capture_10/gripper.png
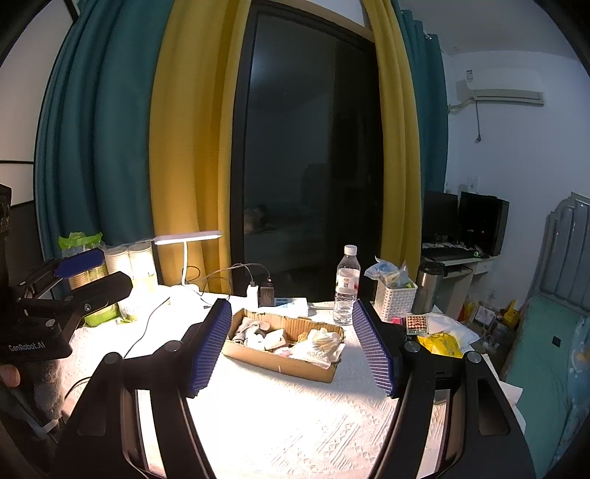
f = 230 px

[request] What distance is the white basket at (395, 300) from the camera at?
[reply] approximately 57.0 centimeters
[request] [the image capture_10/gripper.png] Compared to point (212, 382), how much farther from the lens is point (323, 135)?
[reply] approximately 64.5 centimeters
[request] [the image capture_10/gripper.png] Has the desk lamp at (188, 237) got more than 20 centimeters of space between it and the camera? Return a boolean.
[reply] true
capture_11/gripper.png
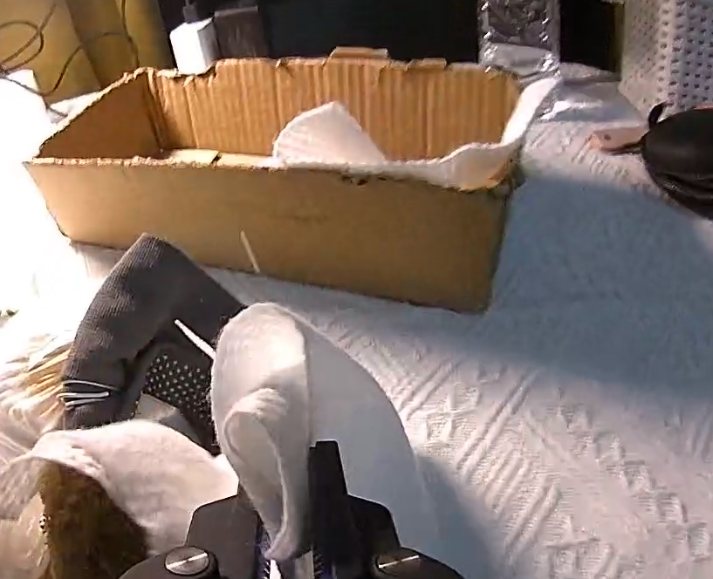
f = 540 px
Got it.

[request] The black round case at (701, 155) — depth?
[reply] approximately 25.9 centimeters
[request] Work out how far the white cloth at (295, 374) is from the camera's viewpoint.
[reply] approximately 11.2 centimeters
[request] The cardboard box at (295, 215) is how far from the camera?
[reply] approximately 22.0 centimeters
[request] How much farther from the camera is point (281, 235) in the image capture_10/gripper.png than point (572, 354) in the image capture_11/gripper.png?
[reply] 86.6 centimeters
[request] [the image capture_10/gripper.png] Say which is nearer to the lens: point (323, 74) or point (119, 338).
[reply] point (119, 338)
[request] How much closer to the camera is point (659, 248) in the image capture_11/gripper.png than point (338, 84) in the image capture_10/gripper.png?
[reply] 72.4 centimeters
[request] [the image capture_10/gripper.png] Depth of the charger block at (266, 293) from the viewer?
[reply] approximately 62.9 centimeters
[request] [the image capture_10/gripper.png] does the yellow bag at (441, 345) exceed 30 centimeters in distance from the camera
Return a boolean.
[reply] true
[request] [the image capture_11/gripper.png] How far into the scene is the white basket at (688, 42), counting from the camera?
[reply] approximately 31.7 centimeters
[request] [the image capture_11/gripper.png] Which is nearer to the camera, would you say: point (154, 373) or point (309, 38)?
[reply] point (154, 373)
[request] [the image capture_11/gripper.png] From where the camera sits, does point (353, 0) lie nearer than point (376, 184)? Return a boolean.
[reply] false
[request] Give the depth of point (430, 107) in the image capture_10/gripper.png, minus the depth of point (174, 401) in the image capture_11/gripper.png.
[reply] 104.0 centimeters
